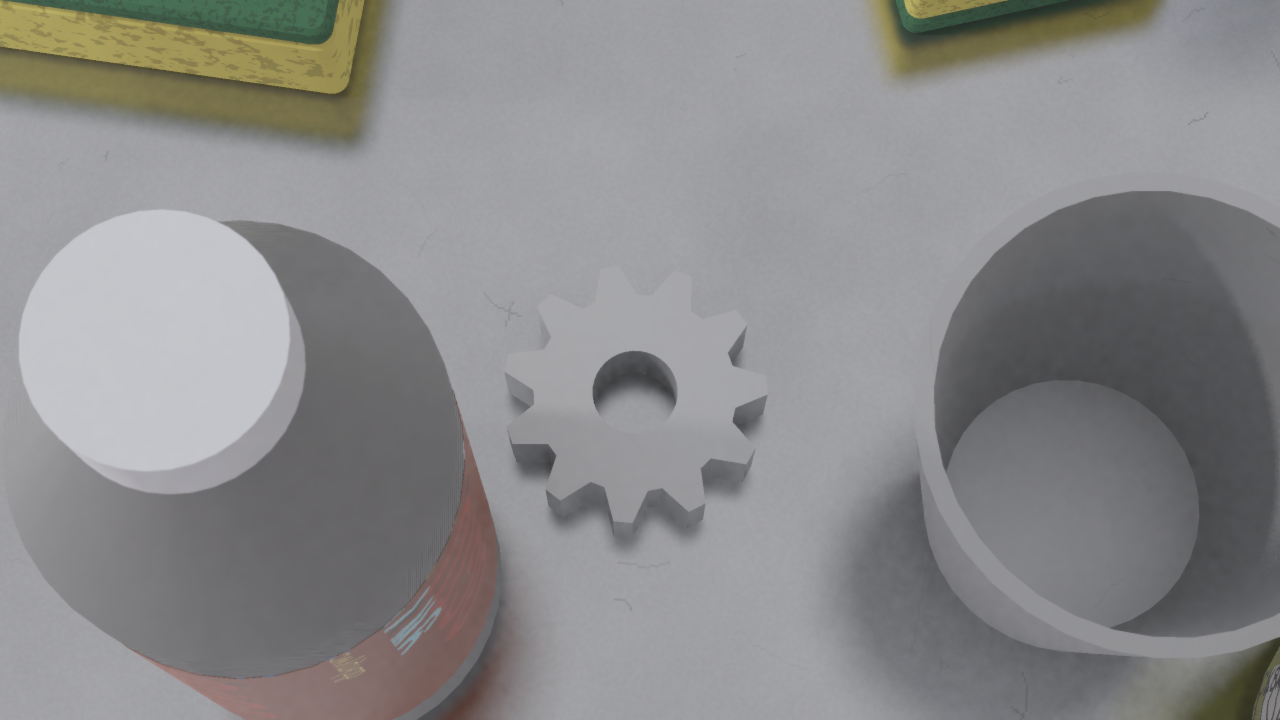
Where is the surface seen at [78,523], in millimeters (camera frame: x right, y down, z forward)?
(-69, 20, 289)

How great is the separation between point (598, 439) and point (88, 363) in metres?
0.16

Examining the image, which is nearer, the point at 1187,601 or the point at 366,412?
the point at 366,412

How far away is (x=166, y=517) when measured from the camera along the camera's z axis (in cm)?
27.9

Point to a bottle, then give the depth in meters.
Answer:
[251,468], 0.276 meters

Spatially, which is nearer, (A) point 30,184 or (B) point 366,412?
(B) point 366,412

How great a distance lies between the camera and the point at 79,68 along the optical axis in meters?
0.44

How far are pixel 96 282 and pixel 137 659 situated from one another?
0.552 feet

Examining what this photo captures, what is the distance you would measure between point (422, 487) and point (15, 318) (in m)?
0.16

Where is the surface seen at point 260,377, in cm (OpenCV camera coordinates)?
(-4.2, 0.2, 25.9)

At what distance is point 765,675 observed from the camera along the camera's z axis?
16.35 inches

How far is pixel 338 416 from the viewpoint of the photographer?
28.5cm

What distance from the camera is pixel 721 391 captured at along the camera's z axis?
0.41m

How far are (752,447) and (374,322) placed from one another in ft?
0.41

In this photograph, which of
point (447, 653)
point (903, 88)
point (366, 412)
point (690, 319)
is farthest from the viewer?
point (903, 88)

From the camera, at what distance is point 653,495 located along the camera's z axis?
0.41 meters

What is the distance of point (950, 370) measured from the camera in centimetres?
37.3

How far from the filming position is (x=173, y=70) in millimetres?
441
